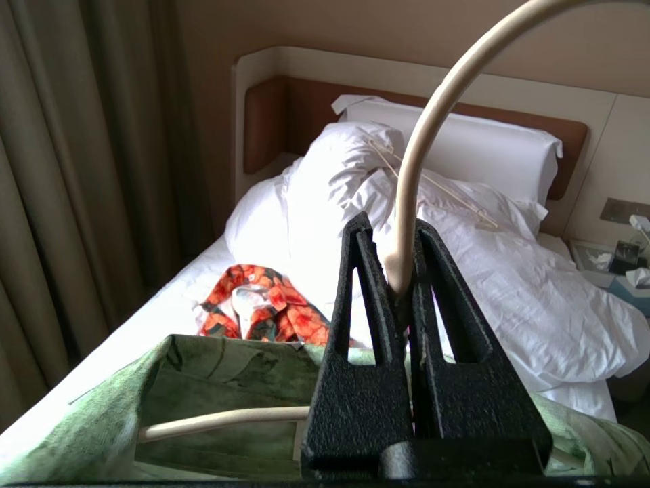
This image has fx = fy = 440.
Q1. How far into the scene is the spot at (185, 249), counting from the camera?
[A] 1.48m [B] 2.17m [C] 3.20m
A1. B

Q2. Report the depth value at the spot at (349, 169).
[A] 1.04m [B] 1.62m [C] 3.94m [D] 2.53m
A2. A

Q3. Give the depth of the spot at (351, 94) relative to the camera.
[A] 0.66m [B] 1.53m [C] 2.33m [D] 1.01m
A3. B

